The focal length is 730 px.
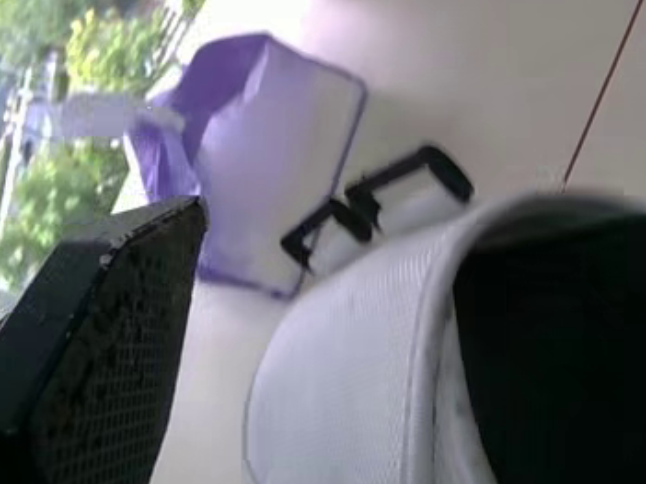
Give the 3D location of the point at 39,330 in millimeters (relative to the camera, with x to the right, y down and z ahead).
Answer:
(-22, 7, 59)

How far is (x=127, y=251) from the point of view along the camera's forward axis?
0.216 ft

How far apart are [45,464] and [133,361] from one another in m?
0.011

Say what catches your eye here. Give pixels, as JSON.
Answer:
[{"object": "white strap", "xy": [354, 424]}]

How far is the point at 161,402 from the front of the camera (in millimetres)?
78

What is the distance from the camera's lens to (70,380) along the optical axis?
62mm

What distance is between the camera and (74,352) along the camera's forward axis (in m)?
0.061

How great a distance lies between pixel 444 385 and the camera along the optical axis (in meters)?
0.111

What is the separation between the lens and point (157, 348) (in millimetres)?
73

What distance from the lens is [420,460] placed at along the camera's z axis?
0.358 feet

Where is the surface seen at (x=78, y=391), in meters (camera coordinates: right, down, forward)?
(-0.020, 0.012, 0.063)

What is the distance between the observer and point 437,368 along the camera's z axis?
112 millimetres
